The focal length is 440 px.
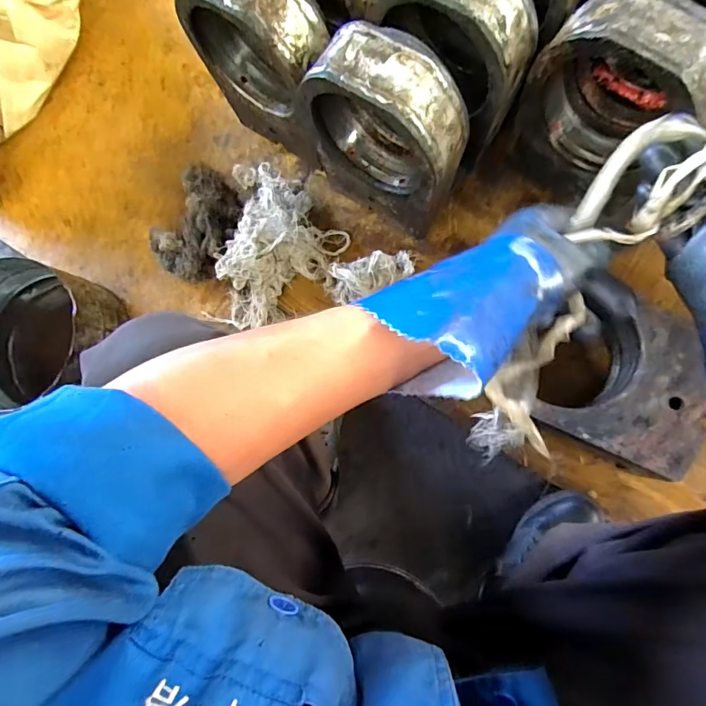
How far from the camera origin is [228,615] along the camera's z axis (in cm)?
22.7

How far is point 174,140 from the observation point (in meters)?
0.893

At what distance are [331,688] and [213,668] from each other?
0.059m

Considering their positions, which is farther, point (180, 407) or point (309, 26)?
point (309, 26)

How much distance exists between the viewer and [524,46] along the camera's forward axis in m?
0.567

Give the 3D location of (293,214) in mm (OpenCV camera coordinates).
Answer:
(-103, -238, 747)

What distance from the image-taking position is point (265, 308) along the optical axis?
0.787m

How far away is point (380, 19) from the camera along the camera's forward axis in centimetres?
62.5

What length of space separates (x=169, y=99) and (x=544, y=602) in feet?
3.467

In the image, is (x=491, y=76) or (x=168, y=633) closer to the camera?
(x=168, y=633)

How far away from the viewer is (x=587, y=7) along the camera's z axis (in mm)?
543

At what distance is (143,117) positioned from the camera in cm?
90.2

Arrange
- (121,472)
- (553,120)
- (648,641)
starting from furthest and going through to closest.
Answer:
(553,120)
(648,641)
(121,472)

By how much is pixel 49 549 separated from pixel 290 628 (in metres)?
0.124

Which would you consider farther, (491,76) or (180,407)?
(491,76)

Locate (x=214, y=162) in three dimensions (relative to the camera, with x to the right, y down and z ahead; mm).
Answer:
(-283, -389, 890)

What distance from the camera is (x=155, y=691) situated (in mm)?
189

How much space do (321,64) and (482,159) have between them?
0.363 metres

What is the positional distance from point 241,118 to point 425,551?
88.1 centimetres

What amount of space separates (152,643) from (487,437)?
0.274m

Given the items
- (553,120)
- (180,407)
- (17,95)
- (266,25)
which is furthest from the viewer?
(17,95)

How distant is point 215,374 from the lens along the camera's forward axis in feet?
0.783

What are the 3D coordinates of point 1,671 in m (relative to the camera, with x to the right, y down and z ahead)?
(-0.120, 0.109, 0.150)
